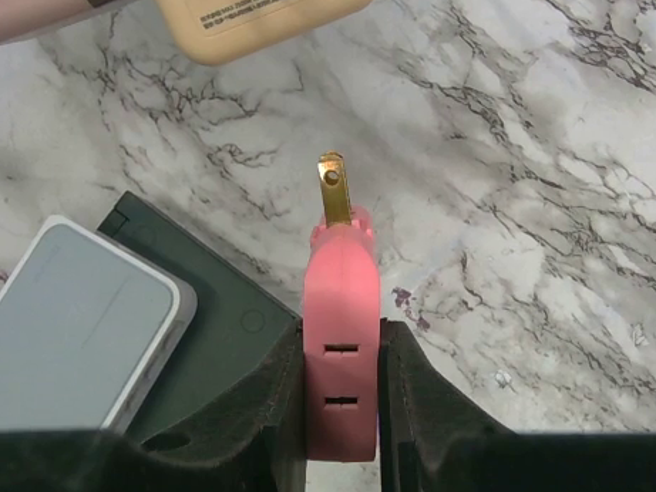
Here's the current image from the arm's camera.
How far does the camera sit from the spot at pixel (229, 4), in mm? about 140 mm
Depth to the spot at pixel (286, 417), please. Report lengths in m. about 0.088 m
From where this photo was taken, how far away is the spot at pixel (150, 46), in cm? about 30.5 cm
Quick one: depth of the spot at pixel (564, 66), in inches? about 11.0 in
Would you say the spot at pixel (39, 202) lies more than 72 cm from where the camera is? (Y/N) N
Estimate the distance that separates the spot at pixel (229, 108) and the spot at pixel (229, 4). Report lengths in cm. about 15.7 cm
